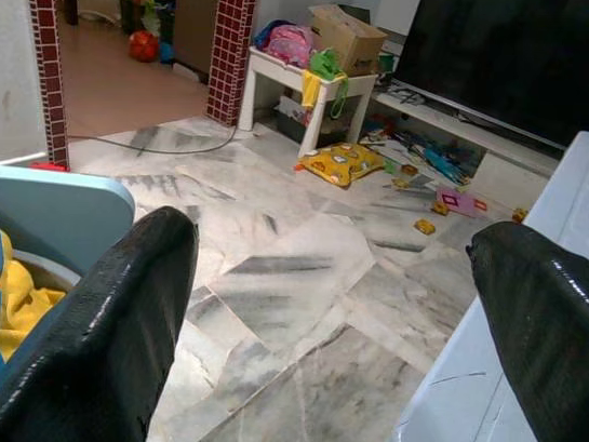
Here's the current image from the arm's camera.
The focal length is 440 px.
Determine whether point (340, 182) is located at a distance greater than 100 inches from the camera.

no

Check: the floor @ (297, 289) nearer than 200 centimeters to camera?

yes

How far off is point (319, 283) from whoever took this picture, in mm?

I'd estimate 1310 millimeters.

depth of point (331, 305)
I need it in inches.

Approximately 48.9 inches.

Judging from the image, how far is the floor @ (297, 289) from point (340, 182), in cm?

Best guess: 67.4 centimeters.

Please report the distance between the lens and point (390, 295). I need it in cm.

Roughly 133.6 centimeters.

